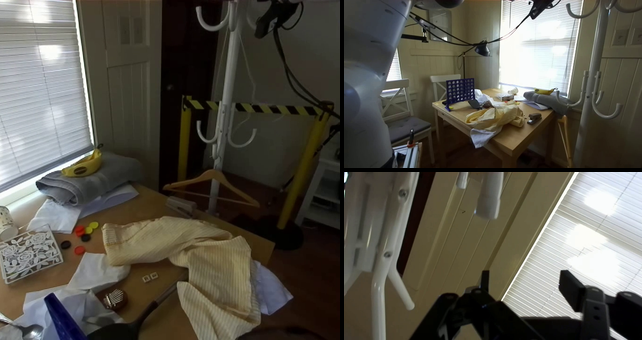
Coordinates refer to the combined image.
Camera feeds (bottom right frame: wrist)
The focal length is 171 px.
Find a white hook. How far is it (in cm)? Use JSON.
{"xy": [488, 202], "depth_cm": 13.1}
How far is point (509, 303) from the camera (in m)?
0.861
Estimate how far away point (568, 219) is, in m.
0.704
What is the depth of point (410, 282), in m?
1.006
